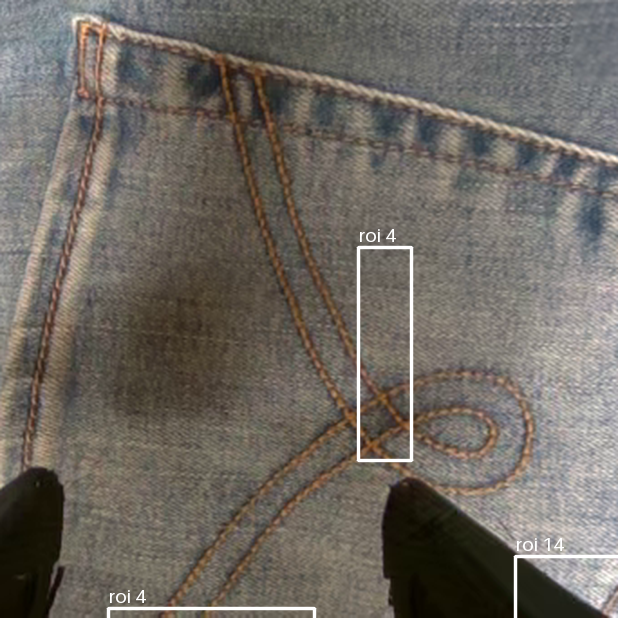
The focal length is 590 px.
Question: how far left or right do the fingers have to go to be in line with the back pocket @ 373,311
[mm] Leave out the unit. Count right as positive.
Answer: +28

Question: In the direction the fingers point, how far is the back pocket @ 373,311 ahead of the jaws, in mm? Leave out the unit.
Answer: 25

